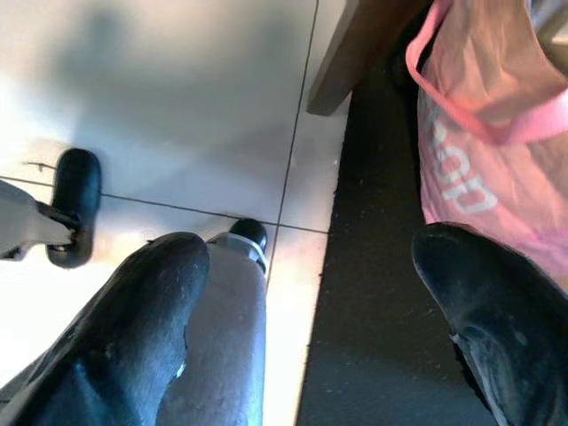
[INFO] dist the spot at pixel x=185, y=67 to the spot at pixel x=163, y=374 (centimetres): 59.7
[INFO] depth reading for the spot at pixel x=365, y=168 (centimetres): 61.8
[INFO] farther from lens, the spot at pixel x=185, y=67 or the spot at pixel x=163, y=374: spot at pixel x=185, y=67
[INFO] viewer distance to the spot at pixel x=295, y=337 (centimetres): 60.1
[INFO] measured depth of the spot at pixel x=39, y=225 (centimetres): 48.3
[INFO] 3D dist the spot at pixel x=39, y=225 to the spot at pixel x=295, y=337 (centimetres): 41.8
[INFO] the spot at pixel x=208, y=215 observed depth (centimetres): 60.3
